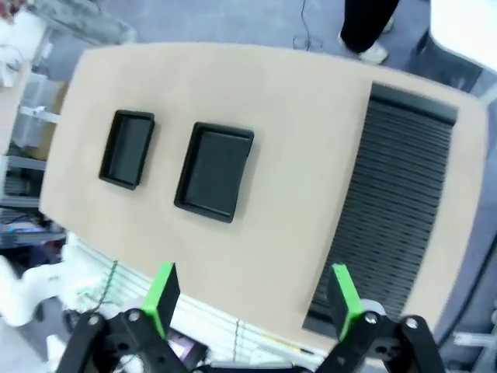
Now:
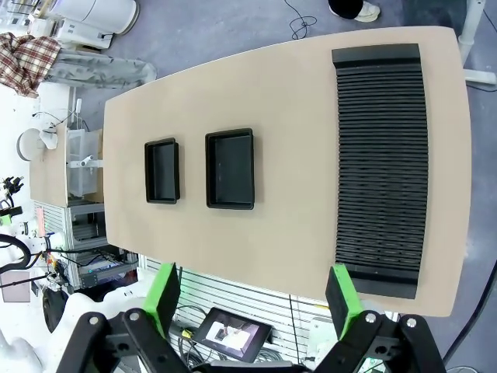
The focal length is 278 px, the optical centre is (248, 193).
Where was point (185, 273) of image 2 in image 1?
[119, 266]
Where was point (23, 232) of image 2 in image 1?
out of view
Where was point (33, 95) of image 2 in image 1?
[9, 22]
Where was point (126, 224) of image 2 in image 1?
[66, 196]
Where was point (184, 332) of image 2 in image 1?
hidden
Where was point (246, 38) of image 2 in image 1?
[243, 35]
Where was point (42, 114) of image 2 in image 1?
[10, 47]
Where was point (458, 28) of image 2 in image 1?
hidden
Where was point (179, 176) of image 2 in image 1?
[146, 160]
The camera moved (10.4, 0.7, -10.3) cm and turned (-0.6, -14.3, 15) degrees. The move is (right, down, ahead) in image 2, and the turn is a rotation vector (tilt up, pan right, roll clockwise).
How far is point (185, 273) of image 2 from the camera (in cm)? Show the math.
Same point in image 1: (119, 266)
Lens distortion: too large to triangulate
Depth ≈ 101.3 cm
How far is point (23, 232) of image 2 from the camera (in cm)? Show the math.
Same point in image 1: out of view, so can't triangulate
Depth ≈ 202.1 cm
